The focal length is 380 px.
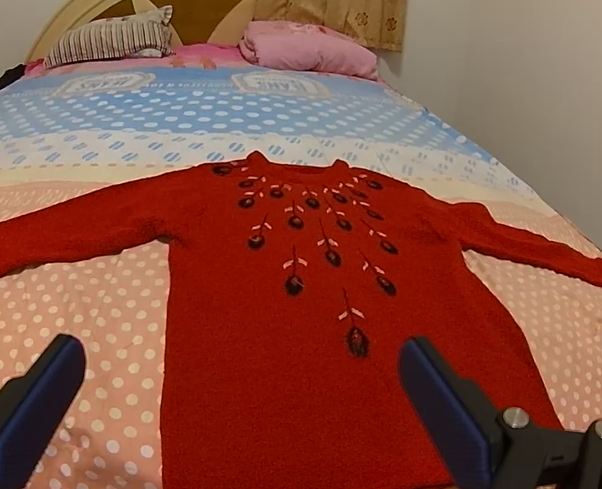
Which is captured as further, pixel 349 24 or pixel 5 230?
pixel 349 24

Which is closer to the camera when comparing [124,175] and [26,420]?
[26,420]

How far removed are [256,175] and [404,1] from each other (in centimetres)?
181.8

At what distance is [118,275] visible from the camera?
1.139 feet

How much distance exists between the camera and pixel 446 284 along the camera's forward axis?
403 millimetres

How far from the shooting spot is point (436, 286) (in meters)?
0.399

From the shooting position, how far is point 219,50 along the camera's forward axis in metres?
1.583

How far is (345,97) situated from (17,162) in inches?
37.14

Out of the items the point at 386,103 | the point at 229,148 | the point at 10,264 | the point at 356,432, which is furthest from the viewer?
the point at 386,103

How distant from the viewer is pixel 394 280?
0.395 metres

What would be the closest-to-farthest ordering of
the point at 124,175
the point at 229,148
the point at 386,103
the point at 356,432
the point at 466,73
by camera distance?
the point at 356,432 < the point at 124,175 < the point at 229,148 < the point at 386,103 < the point at 466,73

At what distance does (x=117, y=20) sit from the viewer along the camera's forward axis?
1.379 m

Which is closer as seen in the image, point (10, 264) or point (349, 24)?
point (10, 264)

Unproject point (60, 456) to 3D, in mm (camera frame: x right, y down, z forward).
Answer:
(-165, 158, 197)

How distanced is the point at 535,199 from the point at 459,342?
575 millimetres

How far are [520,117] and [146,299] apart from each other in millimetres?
1964

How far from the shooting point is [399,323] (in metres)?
0.344

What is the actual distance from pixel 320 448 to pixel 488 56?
224.2cm

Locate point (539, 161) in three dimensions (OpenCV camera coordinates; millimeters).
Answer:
(1185, -380, 1540)

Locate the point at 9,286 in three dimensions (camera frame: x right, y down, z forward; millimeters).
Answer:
(-296, 47, 299)

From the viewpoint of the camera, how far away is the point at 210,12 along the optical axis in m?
1.587

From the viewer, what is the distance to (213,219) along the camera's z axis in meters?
0.440

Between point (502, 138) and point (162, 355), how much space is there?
2074mm
